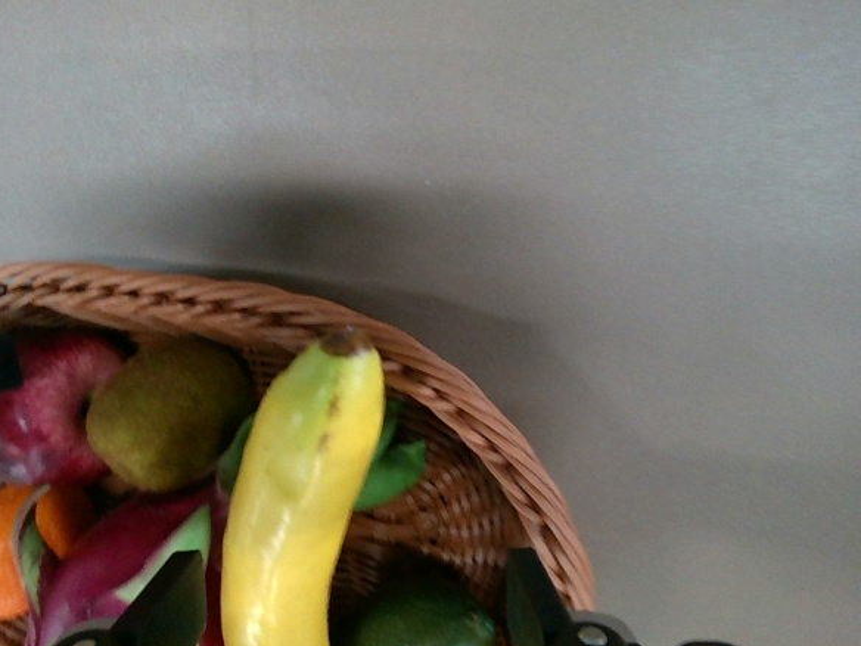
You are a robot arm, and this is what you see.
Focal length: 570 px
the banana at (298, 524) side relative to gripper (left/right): left
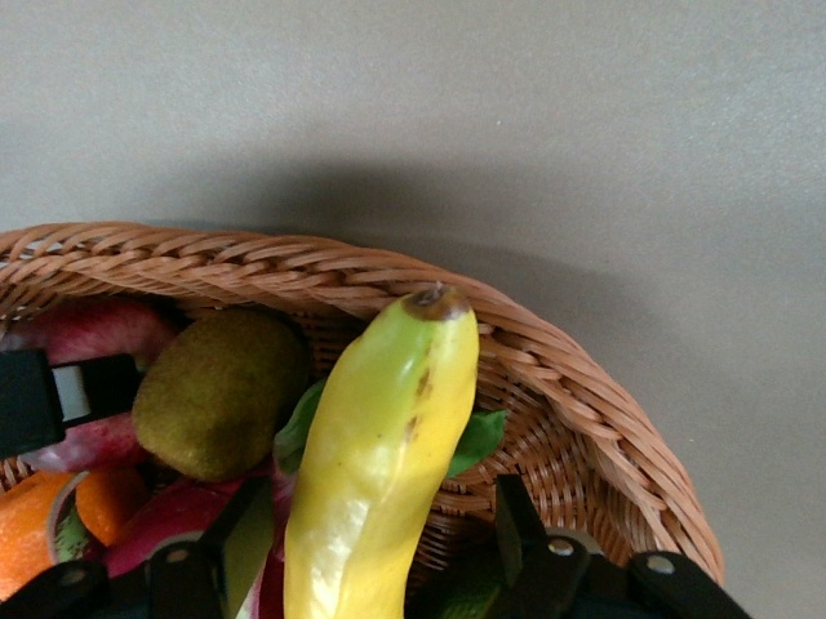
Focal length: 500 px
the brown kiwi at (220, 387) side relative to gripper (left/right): left
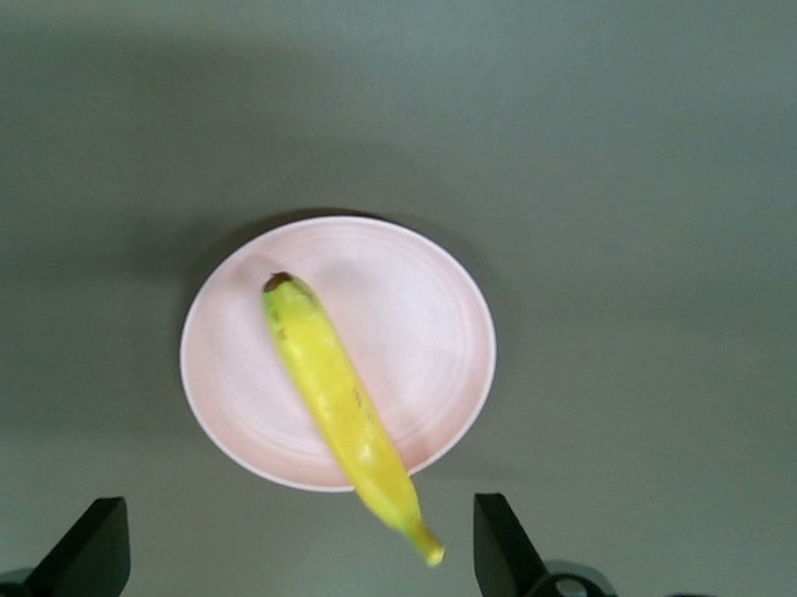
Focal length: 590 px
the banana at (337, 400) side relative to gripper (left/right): right
